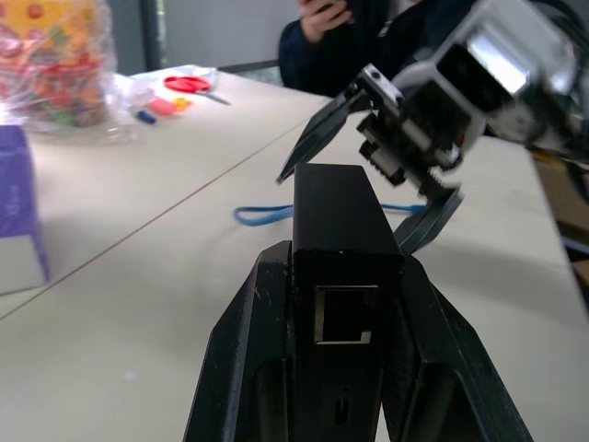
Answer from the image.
The box @ (342, 241) or the spot at (326, 61): which one is nearer the camera?
=> the box @ (342, 241)
Tell me whether the spot at (115, 119) is closer to the camera than the spot at (413, 111).
=> nope
How far is the spot at (115, 119) from the box @ (342, 241), in metres?
=> 0.479 m
For this image, determine the depth of the spot at (92, 254). Use metres.
=> 0.289 m
Tell me the distance from the camera to the spot at (210, 169). Use metres.
=> 0.431 m
Is the spot at (560, 284) more than 0.7 m from where the picture was taken?
=> nope
Guess how far the spot at (352, 360) is from the lens. Use metres.
=> 0.074 m
